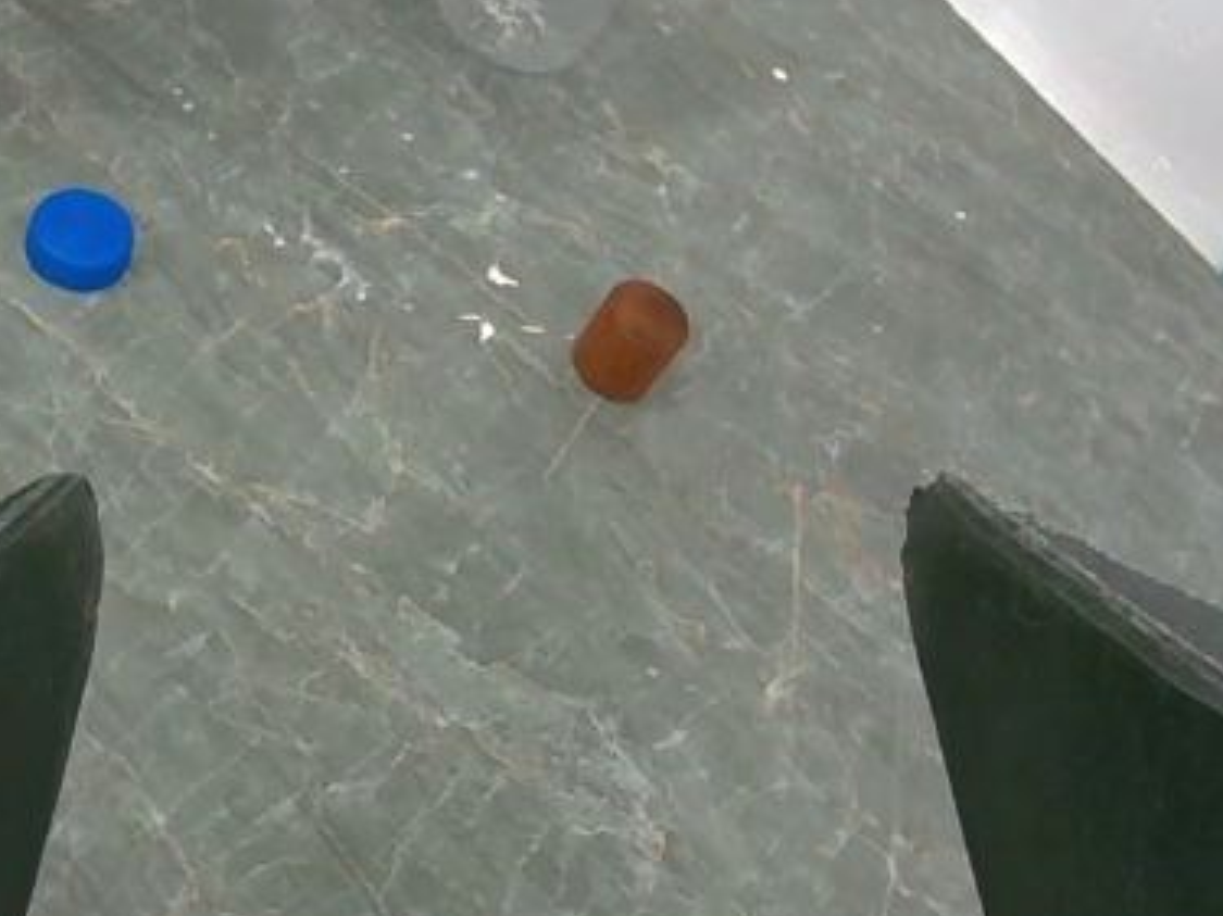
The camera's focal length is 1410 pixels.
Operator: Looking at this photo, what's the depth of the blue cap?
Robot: 40.5 cm.
